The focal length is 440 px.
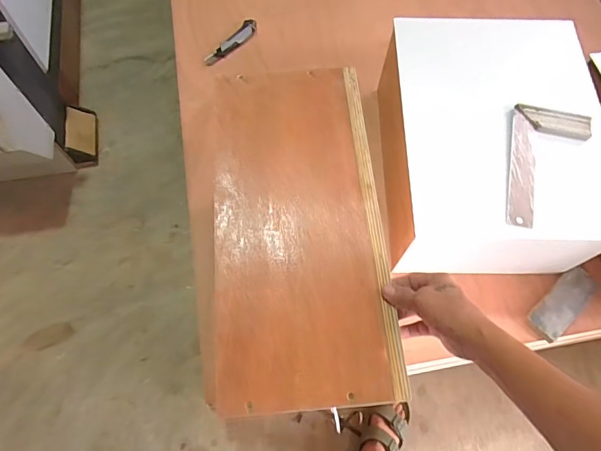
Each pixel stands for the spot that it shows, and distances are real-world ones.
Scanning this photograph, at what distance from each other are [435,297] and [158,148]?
1243 mm

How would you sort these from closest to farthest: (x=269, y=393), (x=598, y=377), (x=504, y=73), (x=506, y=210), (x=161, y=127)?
(x=269, y=393) < (x=506, y=210) < (x=504, y=73) < (x=598, y=377) < (x=161, y=127)

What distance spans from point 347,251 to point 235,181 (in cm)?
17.7

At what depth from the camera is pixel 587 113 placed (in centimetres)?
81.1

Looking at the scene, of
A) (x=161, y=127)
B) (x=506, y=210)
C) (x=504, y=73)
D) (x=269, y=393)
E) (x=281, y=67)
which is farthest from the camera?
(x=161, y=127)

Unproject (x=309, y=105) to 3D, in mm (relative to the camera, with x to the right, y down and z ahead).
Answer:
(13, -180, 652)

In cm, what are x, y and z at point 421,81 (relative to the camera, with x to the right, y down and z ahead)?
(23.8, -28.4, 85.9)

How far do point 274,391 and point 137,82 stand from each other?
1.467 metres

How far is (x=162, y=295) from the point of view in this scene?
136.6 centimetres

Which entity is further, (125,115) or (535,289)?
(125,115)

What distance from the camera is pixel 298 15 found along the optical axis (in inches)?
47.50

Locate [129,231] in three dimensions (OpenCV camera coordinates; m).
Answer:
(-0.568, 0.018, 1.446)

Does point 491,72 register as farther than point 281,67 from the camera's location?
No

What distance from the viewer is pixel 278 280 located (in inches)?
21.40

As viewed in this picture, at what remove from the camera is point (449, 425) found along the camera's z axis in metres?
1.212

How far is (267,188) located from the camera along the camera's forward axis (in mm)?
593

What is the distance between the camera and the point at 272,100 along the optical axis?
0.653 m

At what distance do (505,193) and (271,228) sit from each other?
433 millimetres

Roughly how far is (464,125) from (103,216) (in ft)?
3.821

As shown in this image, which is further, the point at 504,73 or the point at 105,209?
the point at 105,209

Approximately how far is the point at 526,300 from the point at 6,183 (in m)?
1.611

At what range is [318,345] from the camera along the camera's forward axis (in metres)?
0.515

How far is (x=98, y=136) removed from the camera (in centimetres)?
150.1
